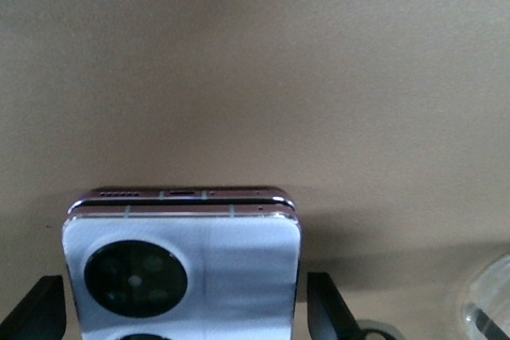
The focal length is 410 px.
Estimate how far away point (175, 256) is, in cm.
12.8
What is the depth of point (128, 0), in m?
0.11
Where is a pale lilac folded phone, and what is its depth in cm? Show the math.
Pixel: (181, 294)
Endpoints: (72, 286), (295, 286)
Size in pixels = 295 - 72 = 223 px
Actual size ≈ 7.3 cm
Depth = focal length × actual size / size in pixels = 410 × 7.3 / 223 = 13.4 cm
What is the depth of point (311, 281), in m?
0.14
